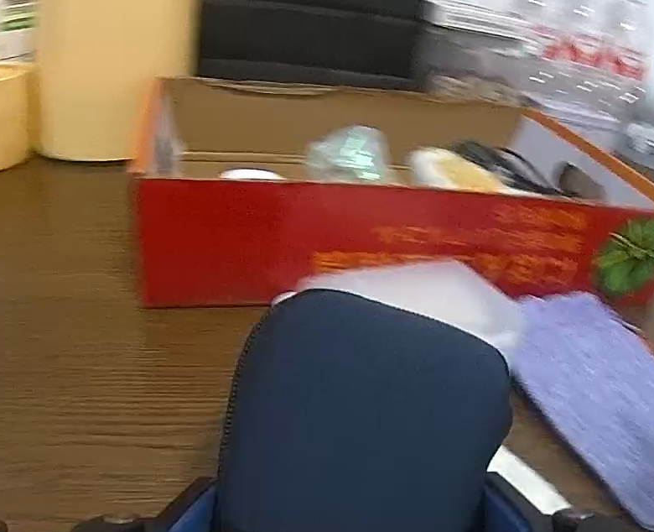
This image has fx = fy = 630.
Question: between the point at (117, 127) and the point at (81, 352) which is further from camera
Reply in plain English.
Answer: I think the point at (117, 127).

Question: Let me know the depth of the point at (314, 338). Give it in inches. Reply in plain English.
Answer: That's 5.2 in.

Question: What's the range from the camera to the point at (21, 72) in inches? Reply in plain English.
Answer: 17.6 in from the camera.

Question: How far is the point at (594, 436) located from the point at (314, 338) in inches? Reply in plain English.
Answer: Estimated: 7.1 in.

